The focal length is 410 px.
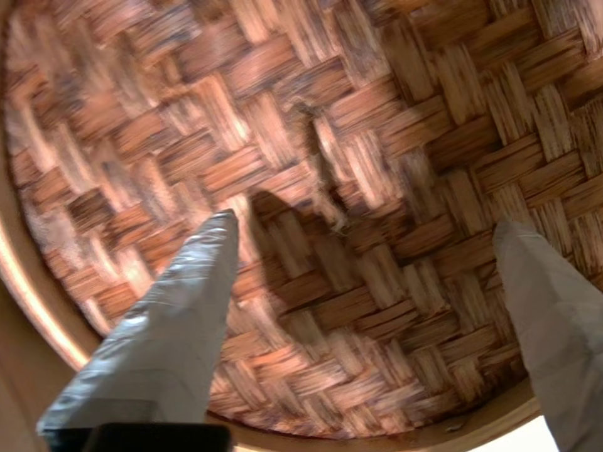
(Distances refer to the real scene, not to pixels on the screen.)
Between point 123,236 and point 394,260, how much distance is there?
10.5 cm

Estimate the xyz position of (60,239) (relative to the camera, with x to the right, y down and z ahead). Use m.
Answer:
(-0.096, 0.005, 0.169)

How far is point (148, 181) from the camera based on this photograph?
0.508 feet

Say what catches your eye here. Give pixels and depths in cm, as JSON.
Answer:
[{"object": "weave", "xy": [431, 125], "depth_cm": 13.4}, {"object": "small loop handle", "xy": [323, 188], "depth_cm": 14.5}]

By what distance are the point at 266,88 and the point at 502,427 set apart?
0.157 m

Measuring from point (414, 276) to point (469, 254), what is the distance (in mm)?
22

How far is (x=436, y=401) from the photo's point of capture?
0.168m

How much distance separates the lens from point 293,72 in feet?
0.444

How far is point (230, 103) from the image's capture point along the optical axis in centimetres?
14.1

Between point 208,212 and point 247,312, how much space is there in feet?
0.140

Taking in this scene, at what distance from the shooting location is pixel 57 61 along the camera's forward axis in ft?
0.486

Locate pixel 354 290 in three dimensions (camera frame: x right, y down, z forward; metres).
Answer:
(0.021, 0.025, 0.155)

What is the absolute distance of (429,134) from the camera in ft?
0.443

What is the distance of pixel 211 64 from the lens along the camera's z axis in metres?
0.139

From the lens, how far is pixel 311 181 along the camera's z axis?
145 mm
